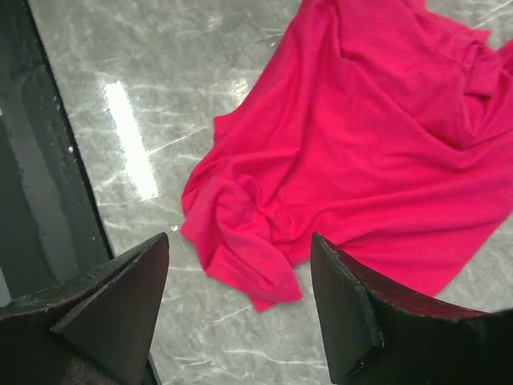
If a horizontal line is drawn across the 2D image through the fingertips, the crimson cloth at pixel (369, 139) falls above it.
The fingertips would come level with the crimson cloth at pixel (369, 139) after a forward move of 22 cm.
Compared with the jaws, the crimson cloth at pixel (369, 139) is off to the right.
